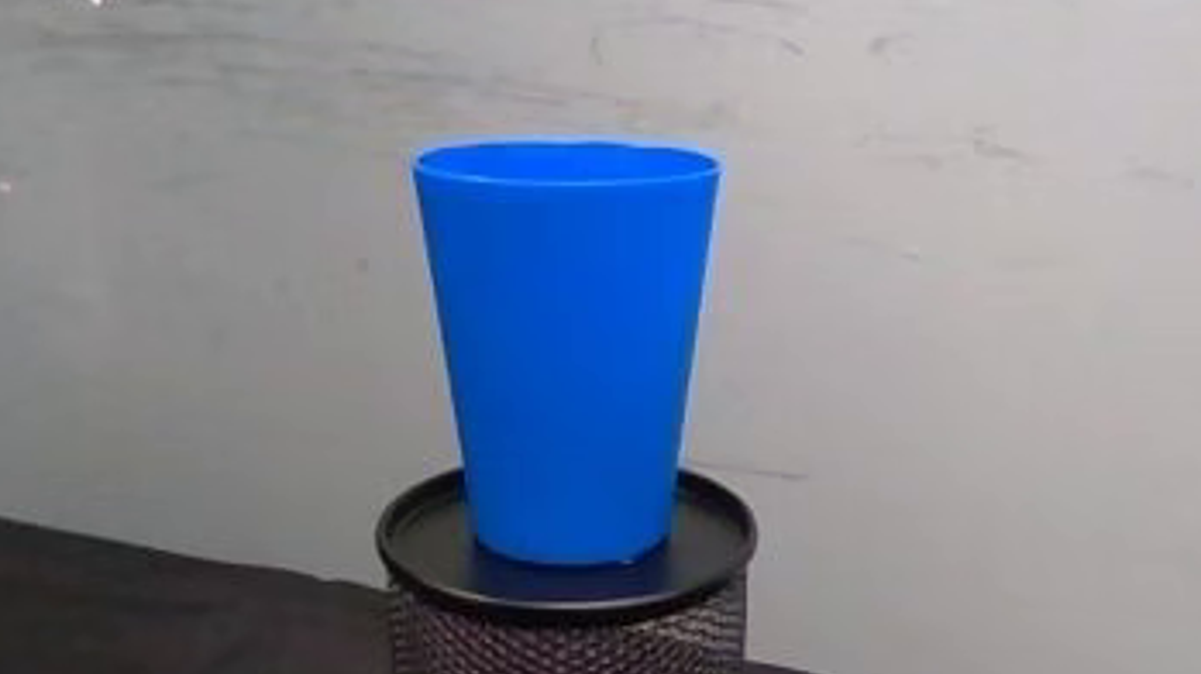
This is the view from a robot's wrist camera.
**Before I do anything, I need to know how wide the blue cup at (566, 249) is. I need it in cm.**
5.0 centimetres

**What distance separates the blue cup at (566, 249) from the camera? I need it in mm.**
252 millimetres

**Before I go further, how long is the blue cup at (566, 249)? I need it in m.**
0.095 metres

